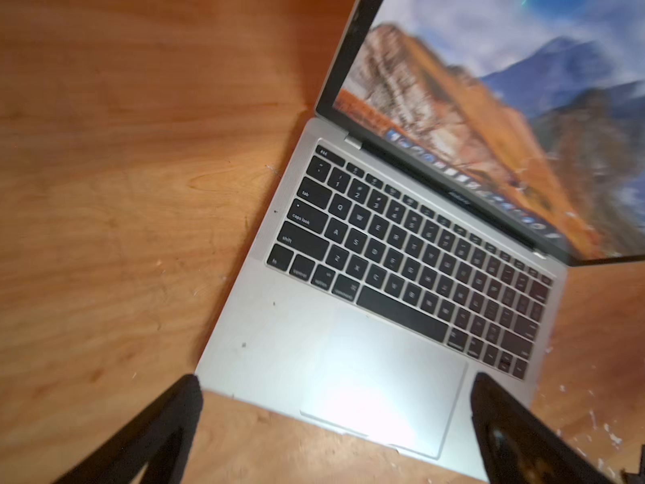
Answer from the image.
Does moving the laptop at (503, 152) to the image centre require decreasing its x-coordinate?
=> yes
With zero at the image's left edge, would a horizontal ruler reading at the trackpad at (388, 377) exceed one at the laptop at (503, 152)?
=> no
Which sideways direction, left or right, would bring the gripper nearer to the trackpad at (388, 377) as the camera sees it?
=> right
